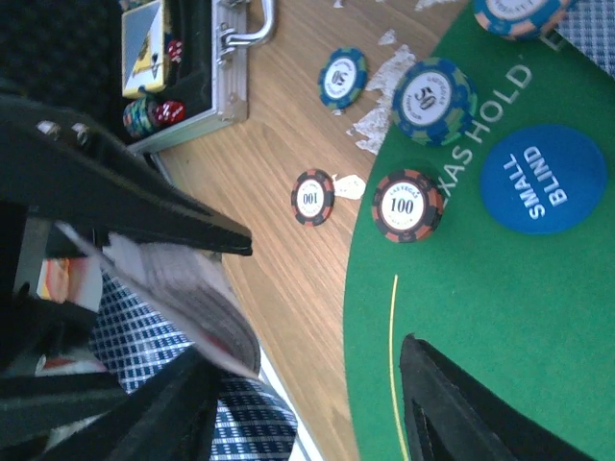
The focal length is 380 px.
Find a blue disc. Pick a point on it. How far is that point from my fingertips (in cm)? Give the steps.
Where the fingertips would meet: pixel (310, 361), depth ≈ 9.6 cm
Blue disc: pixel (543, 177), depth ≈ 16.2 cm
Forward = object depth - fingertip depth = 16.2 - 9.6 = 6.6 cm
Right of the fingertips ≈ 10.1 cm
Down from the fingertips ≈ -5.7 cm
Distance = √(forward² + right² + down²) = √(6.6² + 10.1² + (-5.7)²) = 13.3 cm
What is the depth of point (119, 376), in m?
0.113
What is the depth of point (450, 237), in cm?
19.6
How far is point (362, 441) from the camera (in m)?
0.238
